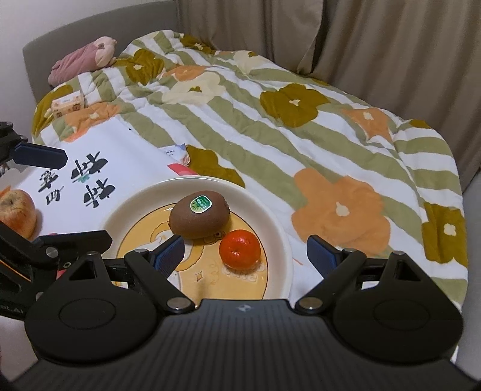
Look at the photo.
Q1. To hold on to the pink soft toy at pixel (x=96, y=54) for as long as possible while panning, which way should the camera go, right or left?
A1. left

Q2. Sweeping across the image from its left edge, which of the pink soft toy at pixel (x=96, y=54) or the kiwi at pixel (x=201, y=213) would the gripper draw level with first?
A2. the pink soft toy

